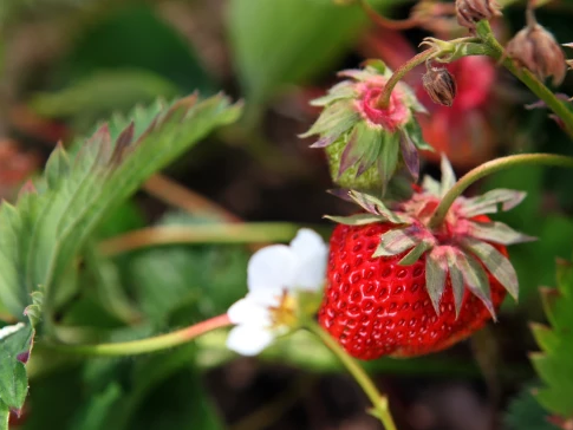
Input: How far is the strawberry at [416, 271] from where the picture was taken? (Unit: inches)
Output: The camera is 7.9 in from the strawberry at [416, 271].
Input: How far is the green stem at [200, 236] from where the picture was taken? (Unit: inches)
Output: The camera is 11.4 in from the green stem at [200, 236].
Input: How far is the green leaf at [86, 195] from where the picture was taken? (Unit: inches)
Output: The camera is 8.5 in from the green leaf at [86, 195].
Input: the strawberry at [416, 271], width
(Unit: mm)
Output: 28 mm wide.
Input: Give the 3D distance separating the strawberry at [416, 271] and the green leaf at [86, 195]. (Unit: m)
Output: It comes to 0.059 m.
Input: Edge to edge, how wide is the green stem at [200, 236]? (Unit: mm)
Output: Roughly 3 mm.
